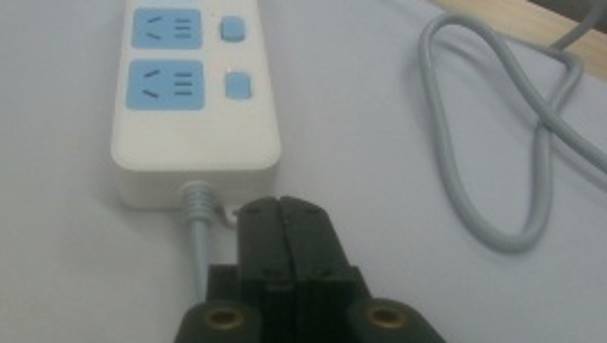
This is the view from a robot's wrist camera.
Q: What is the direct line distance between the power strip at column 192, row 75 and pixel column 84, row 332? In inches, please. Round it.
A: 5 in
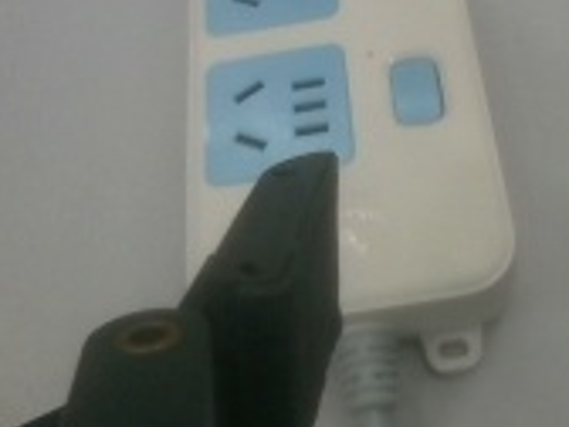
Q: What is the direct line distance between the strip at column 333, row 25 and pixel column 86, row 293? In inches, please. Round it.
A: 4 in
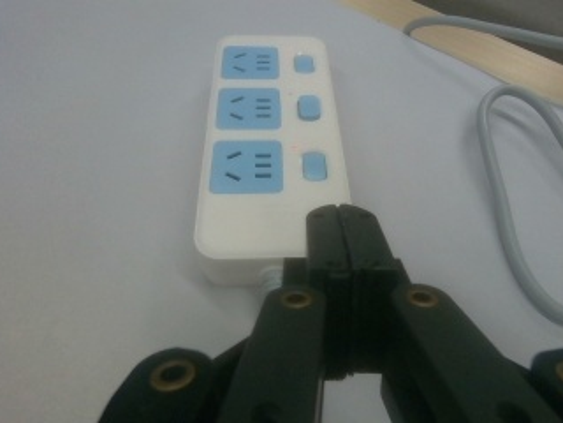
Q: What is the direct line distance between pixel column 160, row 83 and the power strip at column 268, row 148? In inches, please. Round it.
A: 5 in
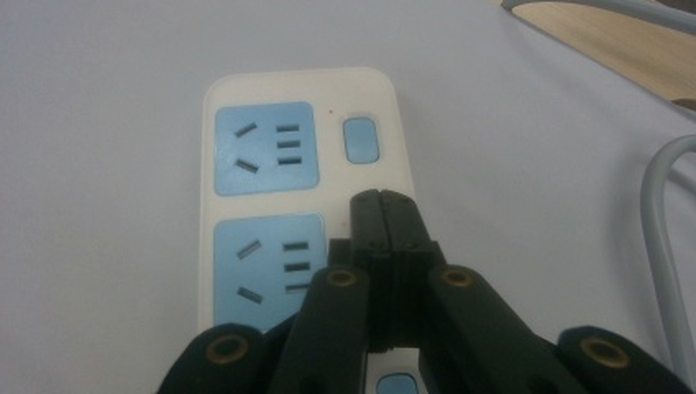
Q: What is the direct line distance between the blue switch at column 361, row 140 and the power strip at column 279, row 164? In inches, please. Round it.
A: 1 in
